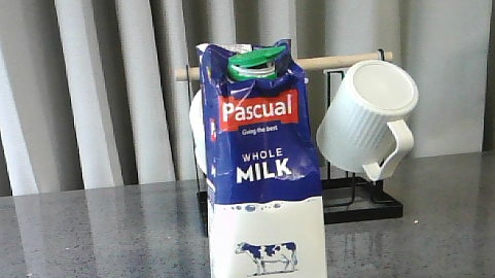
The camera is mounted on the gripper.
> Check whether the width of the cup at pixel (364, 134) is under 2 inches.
no
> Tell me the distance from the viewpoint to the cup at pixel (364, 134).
19.9 inches
